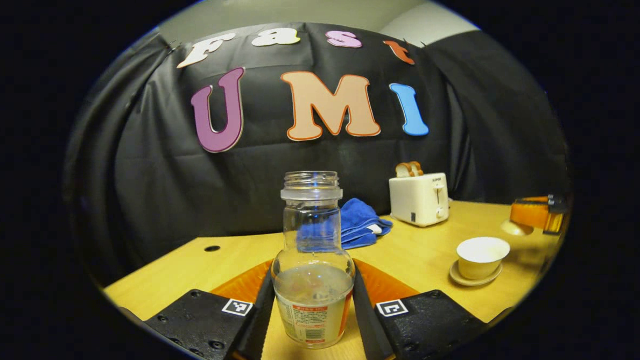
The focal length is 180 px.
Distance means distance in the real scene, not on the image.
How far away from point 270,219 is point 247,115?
41.4 cm

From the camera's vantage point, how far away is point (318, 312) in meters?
0.080

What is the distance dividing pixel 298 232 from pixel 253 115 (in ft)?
1.798

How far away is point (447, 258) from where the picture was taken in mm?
224

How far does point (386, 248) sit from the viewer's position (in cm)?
34.2

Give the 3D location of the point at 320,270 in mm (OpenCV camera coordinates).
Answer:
(1, 63, 92)

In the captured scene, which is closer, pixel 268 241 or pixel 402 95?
pixel 268 241

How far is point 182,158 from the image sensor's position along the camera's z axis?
49.0 centimetres

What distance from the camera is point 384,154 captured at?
1.912ft

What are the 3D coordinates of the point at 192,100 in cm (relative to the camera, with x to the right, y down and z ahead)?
(-49.8, -36.3, 47.2)

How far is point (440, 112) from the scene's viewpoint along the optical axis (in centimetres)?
60.5

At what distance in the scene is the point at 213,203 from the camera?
52.6 cm

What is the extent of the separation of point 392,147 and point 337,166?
0.748ft

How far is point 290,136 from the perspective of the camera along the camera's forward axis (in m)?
0.533

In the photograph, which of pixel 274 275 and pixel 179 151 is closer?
pixel 274 275

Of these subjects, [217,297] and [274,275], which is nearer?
[217,297]

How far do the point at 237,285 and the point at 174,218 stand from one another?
669 mm
